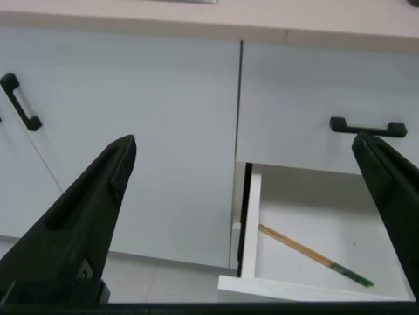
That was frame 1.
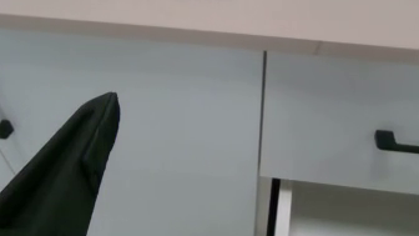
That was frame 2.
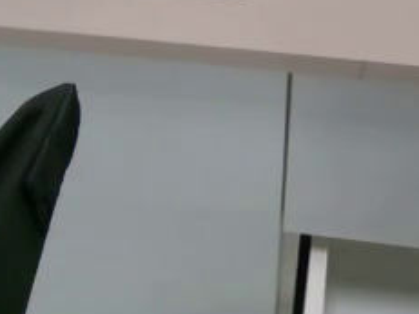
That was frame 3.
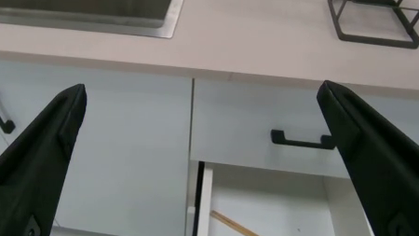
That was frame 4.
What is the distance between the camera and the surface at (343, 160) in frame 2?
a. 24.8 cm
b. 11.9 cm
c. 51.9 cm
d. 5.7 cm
c. 51.9 cm
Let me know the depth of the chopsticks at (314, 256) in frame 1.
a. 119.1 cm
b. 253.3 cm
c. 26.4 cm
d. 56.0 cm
d. 56.0 cm
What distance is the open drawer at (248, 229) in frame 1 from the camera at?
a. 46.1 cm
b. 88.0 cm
a. 46.1 cm
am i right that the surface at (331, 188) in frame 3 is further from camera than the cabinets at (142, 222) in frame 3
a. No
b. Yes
a. No
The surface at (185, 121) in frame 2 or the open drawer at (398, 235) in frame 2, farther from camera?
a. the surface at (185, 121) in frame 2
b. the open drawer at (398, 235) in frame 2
b. the open drawer at (398, 235) in frame 2
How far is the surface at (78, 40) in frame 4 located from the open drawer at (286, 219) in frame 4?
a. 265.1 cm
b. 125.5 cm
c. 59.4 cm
c. 59.4 cm
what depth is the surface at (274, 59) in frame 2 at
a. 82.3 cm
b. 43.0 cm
b. 43.0 cm
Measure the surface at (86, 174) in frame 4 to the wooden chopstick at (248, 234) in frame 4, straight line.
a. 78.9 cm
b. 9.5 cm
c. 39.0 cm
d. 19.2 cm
c. 39.0 cm
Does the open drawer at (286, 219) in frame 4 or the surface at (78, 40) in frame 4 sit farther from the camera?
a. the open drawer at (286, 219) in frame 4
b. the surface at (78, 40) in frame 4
a. the open drawer at (286, 219) in frame 4
